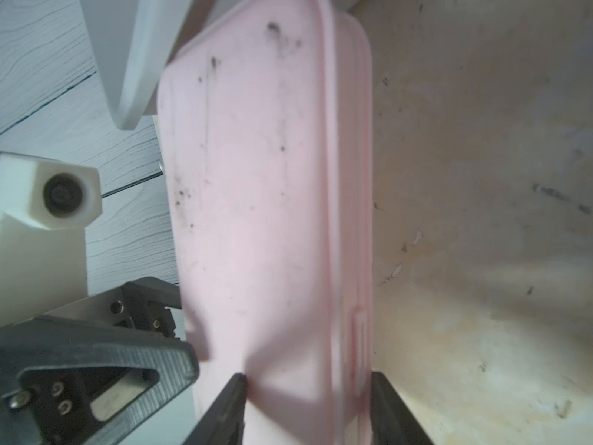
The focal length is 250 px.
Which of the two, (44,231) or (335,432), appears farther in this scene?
(44,231)

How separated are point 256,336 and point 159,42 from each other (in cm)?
9.5

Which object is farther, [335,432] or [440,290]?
[440,290]

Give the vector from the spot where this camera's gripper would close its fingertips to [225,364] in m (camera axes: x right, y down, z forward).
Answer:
(-0.034, -0.003, 0.004)

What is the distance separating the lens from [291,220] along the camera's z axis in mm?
68

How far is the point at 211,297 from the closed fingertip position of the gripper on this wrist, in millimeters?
48

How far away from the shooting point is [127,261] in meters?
0.498

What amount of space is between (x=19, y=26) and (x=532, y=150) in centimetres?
66.3

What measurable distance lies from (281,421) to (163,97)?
11.5 cm

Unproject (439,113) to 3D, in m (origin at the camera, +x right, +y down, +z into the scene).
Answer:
(0.058, -0.040, 0.098)

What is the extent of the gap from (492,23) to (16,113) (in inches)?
24.23

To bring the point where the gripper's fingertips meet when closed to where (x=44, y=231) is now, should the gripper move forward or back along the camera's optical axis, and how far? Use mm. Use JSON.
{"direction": "forward", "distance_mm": 39}

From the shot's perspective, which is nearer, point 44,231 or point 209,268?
point 209,268

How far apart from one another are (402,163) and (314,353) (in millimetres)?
87

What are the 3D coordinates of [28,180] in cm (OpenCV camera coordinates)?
(-11.7, -1.7, 11.7)

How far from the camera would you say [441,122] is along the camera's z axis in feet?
0.322

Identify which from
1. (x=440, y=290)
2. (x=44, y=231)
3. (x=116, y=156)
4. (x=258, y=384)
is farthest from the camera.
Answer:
(x=116, y=156)

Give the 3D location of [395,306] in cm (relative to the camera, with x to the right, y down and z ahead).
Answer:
(5.4, 4.3, 13.0)

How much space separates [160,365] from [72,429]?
0.045 m

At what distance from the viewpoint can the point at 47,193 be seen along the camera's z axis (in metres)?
0.124

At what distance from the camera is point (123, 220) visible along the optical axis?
1.612 ft

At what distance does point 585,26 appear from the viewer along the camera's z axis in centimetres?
6.6

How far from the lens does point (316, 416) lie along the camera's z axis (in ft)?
0.236

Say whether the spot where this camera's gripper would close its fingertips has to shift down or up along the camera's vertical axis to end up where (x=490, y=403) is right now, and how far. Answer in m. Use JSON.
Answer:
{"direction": "down", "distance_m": 0.019}

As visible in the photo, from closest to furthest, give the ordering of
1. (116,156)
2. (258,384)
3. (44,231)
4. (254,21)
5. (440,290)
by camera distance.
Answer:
(254,21) < (258,384) < (440,290) < (44,231) < (116,156)

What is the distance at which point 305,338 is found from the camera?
7.1 cm

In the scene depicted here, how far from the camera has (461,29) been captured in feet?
0.290
